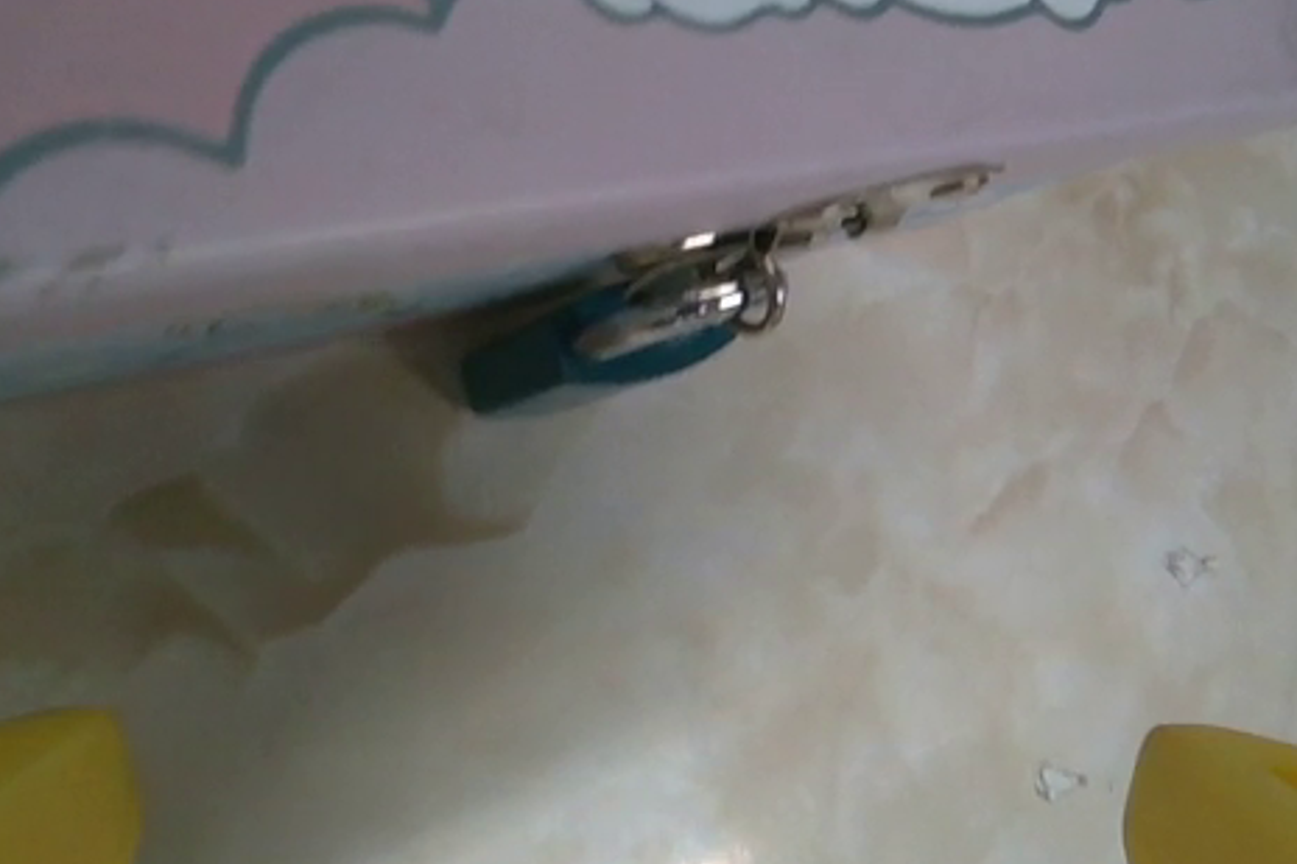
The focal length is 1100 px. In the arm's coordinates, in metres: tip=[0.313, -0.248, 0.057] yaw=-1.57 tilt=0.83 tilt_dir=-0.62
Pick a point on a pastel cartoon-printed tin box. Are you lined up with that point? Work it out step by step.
Pastel cartoon-printed tin box: pixel (199, 26)
Where the gripper would land if it went straight down: (444, 722)
Gap right in the picture ≈ -0.045 m
Gap up in the picture ≈ 0.041 m
Picture right, in the arm's axes = (cos(yaw), sin(yaw)) = (cos(-1.57), sin(-1.57)) = (0.001, -1.000)
Picture up, in the arm's axes = (-sin(yaw), cos(yaw)) = (1.000, 0.001)
Move = gap right × picture right + gap up × picture up = -0.045 × (0.001, -1.000) + 0.041 × (1.000, 0.001) = (0.041, 0.045) m
Target = tip + move = (0.313, -0.248) + (0.041, 0.045) = (0.354, -0.203) m
Distance to move = √(0.041² + 0.045²) = 0.061 m
Lined up (within 0.02 m)? 0.061 ≥ 0.02, so no
